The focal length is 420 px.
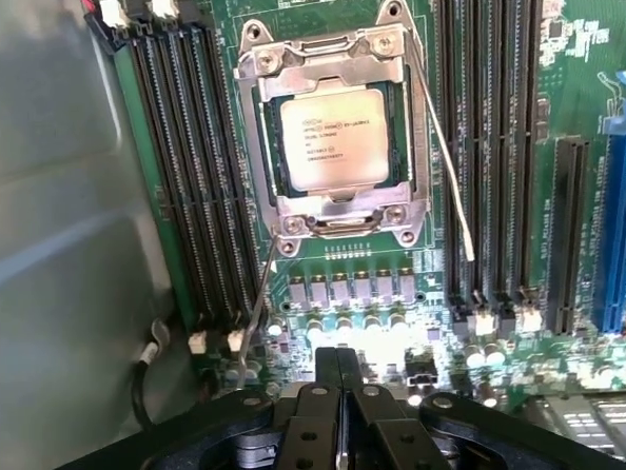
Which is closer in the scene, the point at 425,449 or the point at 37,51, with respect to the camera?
the point at 425,449

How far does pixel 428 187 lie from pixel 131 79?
0.454 ft

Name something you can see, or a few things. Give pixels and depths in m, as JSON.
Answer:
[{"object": "motherboard socket", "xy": [260, 143], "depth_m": 0.183}, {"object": "cpu", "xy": [332, 139], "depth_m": 0.175}]

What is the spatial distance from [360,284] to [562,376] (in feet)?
0.39

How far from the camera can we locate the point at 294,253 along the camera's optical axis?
201 mm

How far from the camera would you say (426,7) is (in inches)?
6.41

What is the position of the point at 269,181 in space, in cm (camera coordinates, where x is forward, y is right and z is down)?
(18.8, -2.0, -2.4)

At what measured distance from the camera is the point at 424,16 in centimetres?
16.4

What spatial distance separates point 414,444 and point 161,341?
153 mm

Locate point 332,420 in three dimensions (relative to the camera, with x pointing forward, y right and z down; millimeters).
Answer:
(90, 4, 41)

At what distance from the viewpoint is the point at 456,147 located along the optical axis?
176mm

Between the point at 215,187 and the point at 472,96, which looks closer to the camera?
the point at 472,96

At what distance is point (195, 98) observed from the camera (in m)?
0.18

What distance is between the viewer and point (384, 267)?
20.1cm

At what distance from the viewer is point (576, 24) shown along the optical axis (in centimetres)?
16.2

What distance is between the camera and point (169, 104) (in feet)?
0.59

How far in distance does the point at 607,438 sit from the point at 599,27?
178 millimetres

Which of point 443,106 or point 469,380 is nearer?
point 443,106
